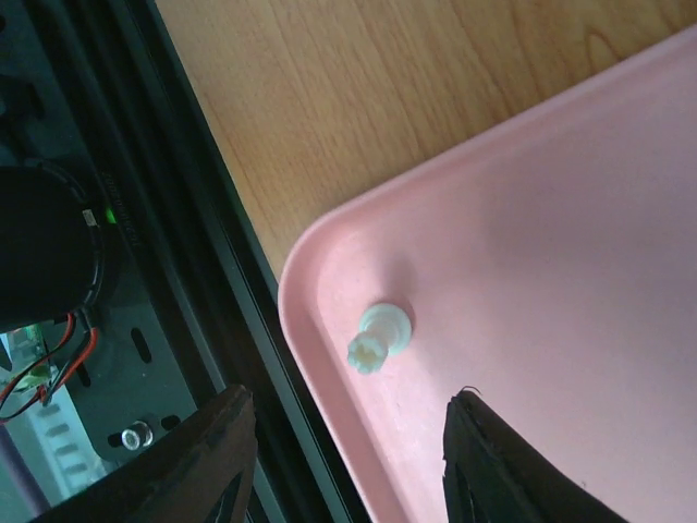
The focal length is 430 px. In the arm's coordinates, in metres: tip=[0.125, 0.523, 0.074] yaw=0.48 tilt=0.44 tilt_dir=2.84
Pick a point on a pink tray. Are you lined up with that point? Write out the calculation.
Pink tray: at (536, 250)
Spot straight below the gripper: (382, 370)
Error right in the image ≈ 0.039 m
Error up in the image ≈ 0.032 m
Image right, in the arm's axes = (cos(yaw), sin(yaw)) = (cos(0.48), sin(0.48)) = (0.887, 0.462)
Image up, in the arm's axes = (-sin(yaw), cos(yaw)) = (-0.462, 0.887)
Move = error right · image right + error up · image up = 0.039 · (0.887, 0.462) + 0.032 · (-0.462, 0.887) = (0.020, 0.046) m
Goal = tip + move = (0.125, 0.523) + (0.020, 0.046) = (0.145, 0.569) m
Distance to move = √(0.020² + 0.046²) = 0.050 m
Lined up (within 0.02 m)? 0.050 ≥ 0.02, so no
